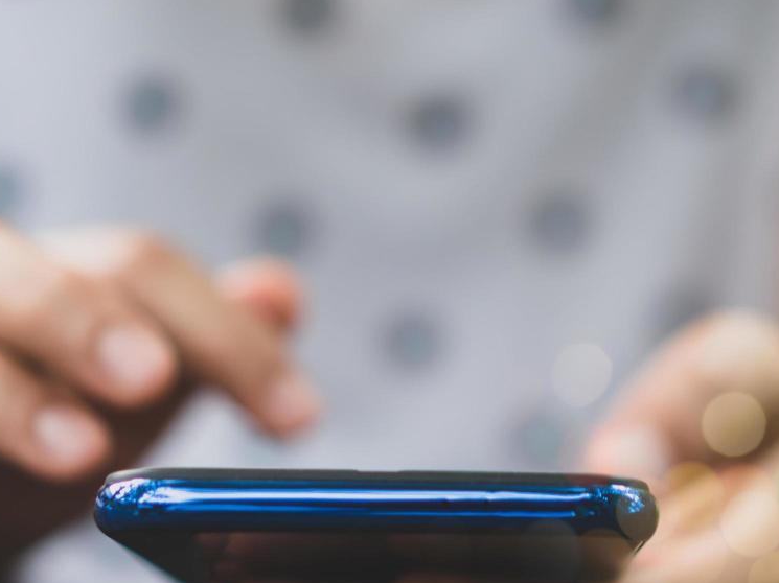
Compute the depth of the black smartphone at (375, 525) in camera coordinates. Report lengths in centimetres. Tell me briefly.
Measured from the camera, the black smartphone at (375, 525) is 17.3 centimeters away.
